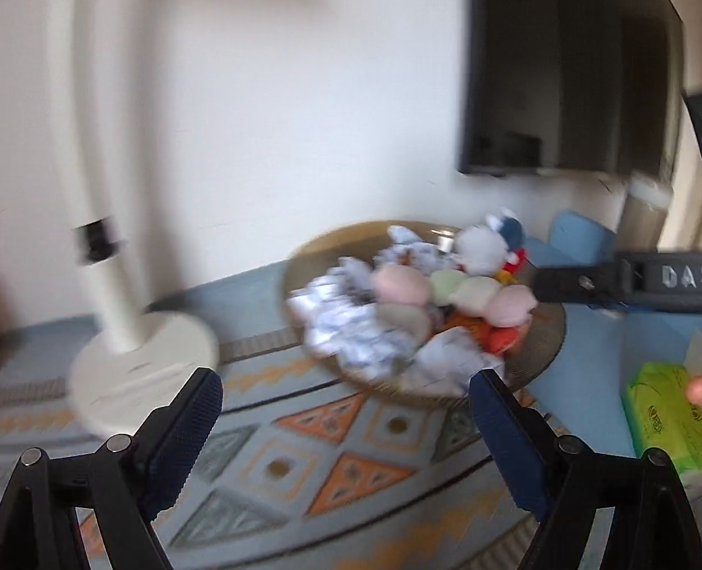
> Out of the spot at <225, 457> and the spot at <292, 381>, which one is the farther away?
spot at <292, 381>
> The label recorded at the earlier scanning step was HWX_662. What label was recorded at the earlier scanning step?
HWX_662
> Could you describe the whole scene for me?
A round bowl filled with crumpled white paper and small soft-looking colorful items sits on a table covered by a patterned cloth. A white stand with a round base is on the left, and a dark screen and a green packet are on the right. Two dark gripper fingers reach in from the bottom, and the wall behind is pale.
> How far back from the lens is the dark screen located at <560, 43>? In cm, please. Digits only.
28.4
> camera to the spot at <252, 544> distance pls
In cm, please. Digits only.
17.5
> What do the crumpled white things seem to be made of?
Paper, by the look of it
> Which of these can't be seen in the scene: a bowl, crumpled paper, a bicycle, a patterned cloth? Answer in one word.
Bicycle
> Could you work out the distance between the spot at <279, 260> and the dark screen located at <560, 43>? In cm, please. Digits only.
45.1
